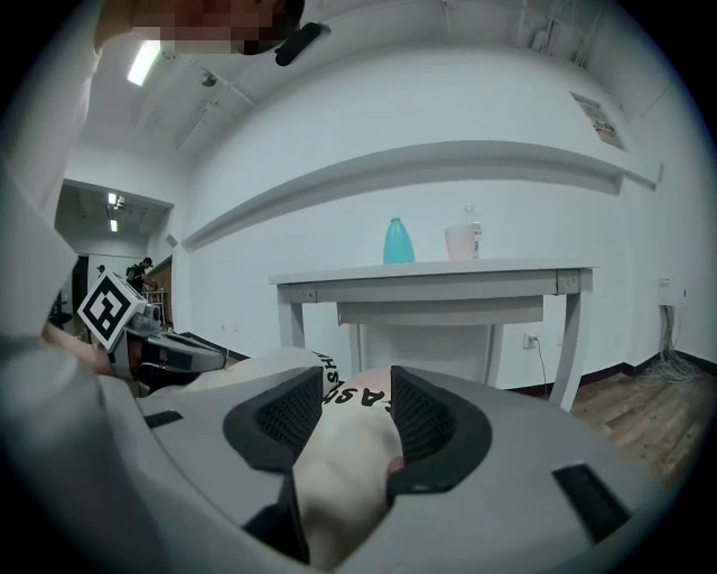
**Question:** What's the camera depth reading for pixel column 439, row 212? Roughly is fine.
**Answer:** Approximately 87 centimetres.

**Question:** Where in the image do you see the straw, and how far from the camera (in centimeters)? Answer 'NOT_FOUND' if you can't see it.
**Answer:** NOT_FOUND

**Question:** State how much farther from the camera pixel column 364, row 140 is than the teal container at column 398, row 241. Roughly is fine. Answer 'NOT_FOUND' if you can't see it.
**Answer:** Around 46 centimetres, I think.

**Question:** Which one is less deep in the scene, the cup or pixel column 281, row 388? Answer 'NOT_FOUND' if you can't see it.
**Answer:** Pixel column 281, row 388 is the nearer one.

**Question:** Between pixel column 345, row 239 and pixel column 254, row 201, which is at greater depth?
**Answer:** I think pixel column 254, row 201.

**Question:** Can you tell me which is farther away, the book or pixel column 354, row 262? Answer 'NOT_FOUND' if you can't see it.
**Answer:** NOT_FOUND

